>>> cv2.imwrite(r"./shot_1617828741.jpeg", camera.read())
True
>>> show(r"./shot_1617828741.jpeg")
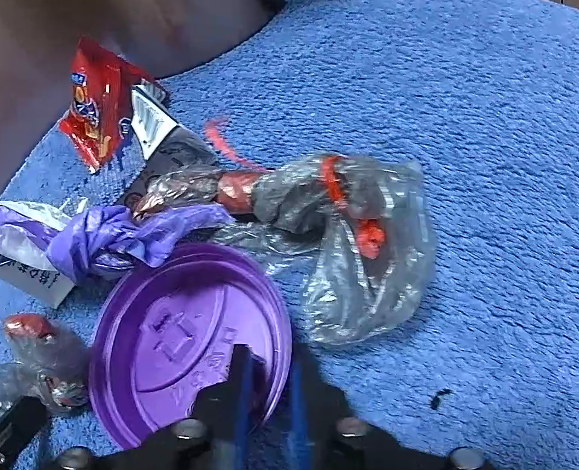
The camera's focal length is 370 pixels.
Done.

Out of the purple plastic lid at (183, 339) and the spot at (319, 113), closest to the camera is the purple plastic lid at (183, 339).
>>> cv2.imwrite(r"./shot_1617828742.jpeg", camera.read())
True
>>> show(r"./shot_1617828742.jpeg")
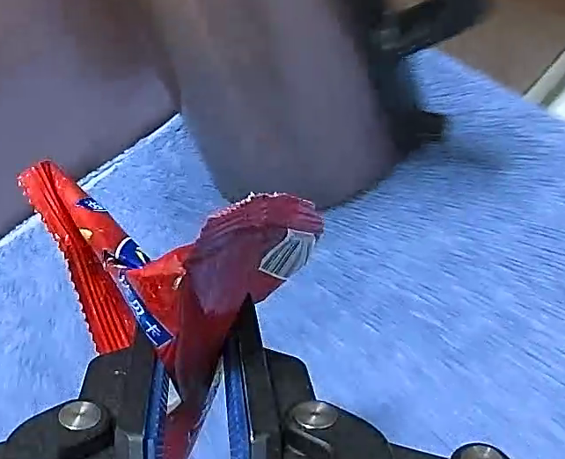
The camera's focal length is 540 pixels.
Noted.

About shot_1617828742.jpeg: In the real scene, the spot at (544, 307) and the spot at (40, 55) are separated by 37 cm, point to point.
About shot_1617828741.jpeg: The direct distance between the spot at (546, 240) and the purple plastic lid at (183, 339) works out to 15 cm.
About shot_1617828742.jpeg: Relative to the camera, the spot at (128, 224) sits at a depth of 36 cm.
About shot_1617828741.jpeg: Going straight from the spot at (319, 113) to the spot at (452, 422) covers 17 cm.
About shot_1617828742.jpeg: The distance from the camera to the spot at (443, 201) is 29 cm.
